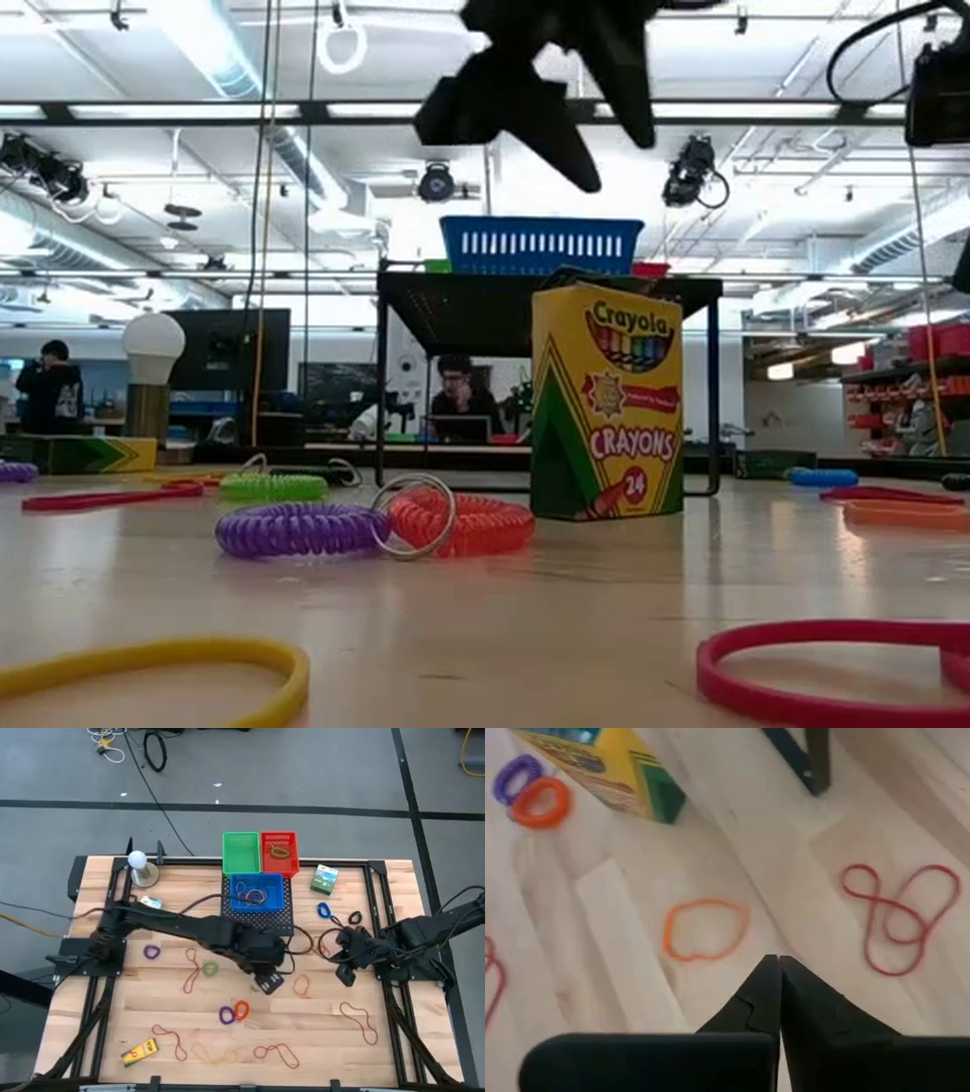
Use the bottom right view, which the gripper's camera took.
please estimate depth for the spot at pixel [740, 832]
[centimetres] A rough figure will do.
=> 25 centimetres
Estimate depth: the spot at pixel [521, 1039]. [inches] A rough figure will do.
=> 11 inches
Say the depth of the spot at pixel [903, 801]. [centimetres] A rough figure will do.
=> 22 centimetres
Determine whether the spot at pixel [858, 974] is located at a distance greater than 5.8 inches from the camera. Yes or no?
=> yes
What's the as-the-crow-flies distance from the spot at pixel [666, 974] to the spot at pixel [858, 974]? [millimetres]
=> 136 millimetres
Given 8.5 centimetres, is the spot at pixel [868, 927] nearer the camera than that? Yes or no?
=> no
